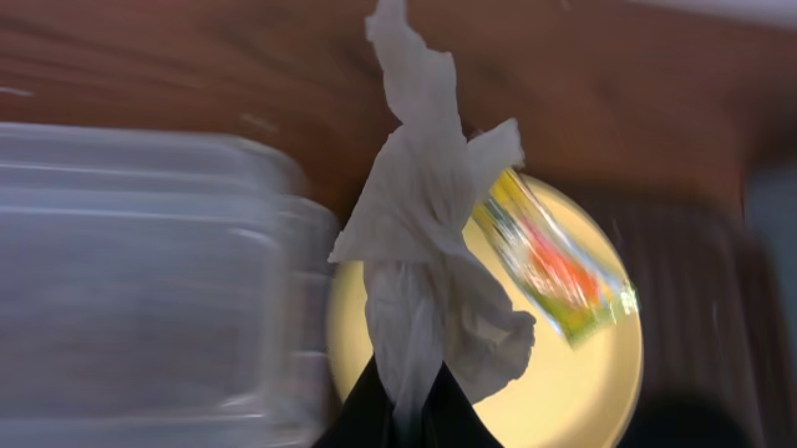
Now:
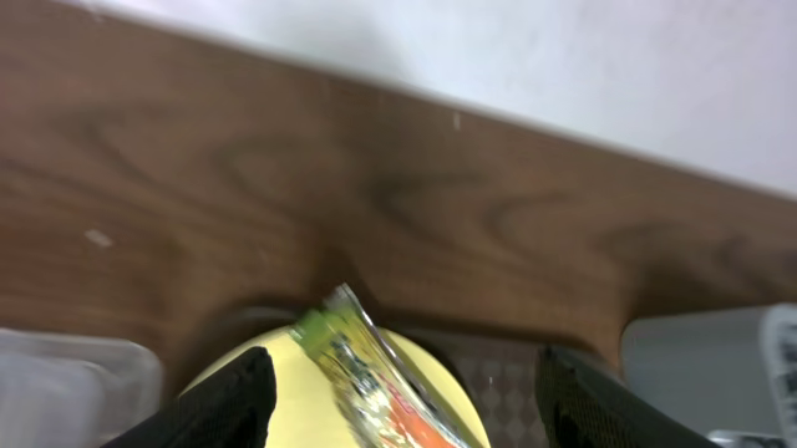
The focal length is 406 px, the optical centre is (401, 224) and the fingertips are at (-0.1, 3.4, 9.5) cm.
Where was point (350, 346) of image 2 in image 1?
[496, 199]
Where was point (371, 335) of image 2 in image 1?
[516, 184]
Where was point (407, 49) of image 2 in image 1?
out of view
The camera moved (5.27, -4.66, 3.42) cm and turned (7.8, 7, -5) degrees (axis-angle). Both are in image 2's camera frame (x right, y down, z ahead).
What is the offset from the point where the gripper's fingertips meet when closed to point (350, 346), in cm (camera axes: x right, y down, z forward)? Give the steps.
Match in image 1: (496, 199)
Lens distortion: small
Corrected for the turn = (496, 199) rotated by (-7.8, -7, 5) degrees = (444, 260)
Shift in x = 444 - 350 = 94 px
Pixels from centre = 444 - 401 = 43 px
Depth = (focal length * move right - pixels from centre * move ahead) / shift = (406 * 5.27 - 43 * 3.42) / 94 = (2139.62 - 147.06) / 94 = 1992.56 / 94 = 21.2 cm
Right of the camera = (x - centre x) * depth / focal length = (350 - 401) * 21.2 / 406 = -2.7 cm
Down from the camera = (y - centre y) * depth / focal length = (346 - 224) * 21.2 / 406 = 6.4 cm
From the fingertips = (right, down, depth) - fingertips = (-2.7, 6.4, 21.2) - (-0.1, 3.4, 9.5) = (-2.6, 3.0, 11.7) cm
Would closing now pinch that exact spot? no
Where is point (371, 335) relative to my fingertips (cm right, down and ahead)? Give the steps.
Match in image 1: (516, 184)
Lens distortion: small
Corrected for the turn = (516, 184) rotated by (-7.8, -7, 5) degrees = (464, 247)
Shift in x = 464 - 371 = 93 px
Pixels from centre = 464 - 401 = 63 px
Depth = (focal length * move right - pixels from centre * move ahead) / shift = (406 * 5.27 - 63 * 3.42) / 93 = (2139.62 - 215.46) / 93 = 1924.16 / 93 = 20.7 cm
Right of the camera = (x - centre x) * depth / focal length = (371 - 401) * 20.7 / 406 = -1.5 cm
Down from the camera = (y - centre y) * depth / focal length = (335 - 224) * 20.7 / 406 = 5.7 cm
From the fingertips = (right, down, depth) - fingertips = (-1.5, 5.7, 20.7) - (-0.1, 3.4, 9.5) = (-1.4, 2.3, 11.2) cm
Would closing now pinch that exact spot? no
